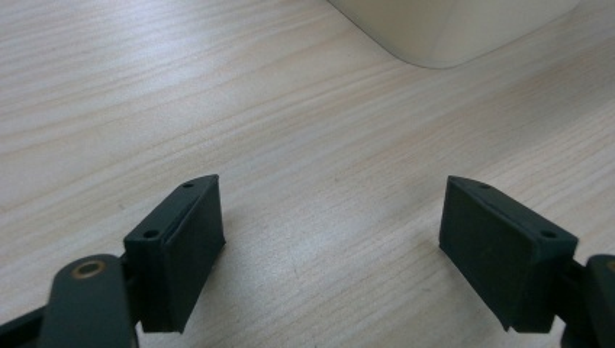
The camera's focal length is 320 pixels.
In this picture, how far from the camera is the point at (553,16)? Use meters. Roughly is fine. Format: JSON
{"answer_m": 0.17}
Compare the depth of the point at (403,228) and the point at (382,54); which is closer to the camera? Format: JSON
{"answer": "point at (403,228)"}
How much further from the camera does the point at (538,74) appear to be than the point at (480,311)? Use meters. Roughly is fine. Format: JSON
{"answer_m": 0.06}
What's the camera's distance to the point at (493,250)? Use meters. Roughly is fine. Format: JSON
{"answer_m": 0.07}
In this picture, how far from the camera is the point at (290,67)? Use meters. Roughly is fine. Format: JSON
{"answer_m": 0.15}
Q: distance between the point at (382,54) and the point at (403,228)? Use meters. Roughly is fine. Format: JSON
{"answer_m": 0.09}
